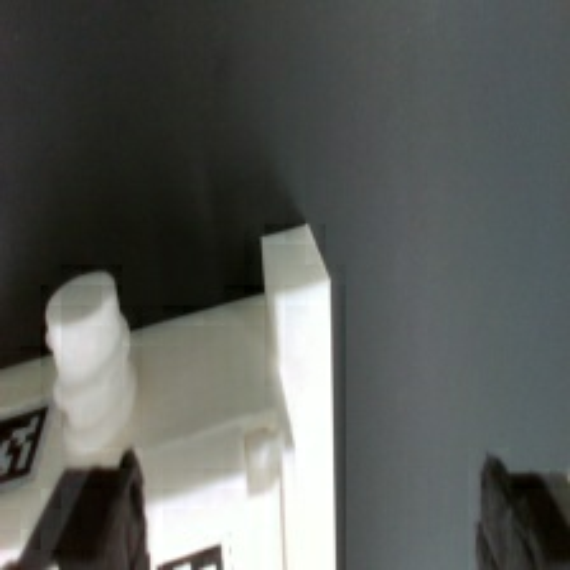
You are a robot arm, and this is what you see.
point 146,410 depth (from camera) ... 136 mm
distance to point 382,298 minus distance to point 31,278 ... 38 mm
closer to viewer point 235,227 vs point 433,273 ... point 235,227
camera depth of point 128,131 ... 145 mm
point 418,309 depth from viewpoint ... 194 mm
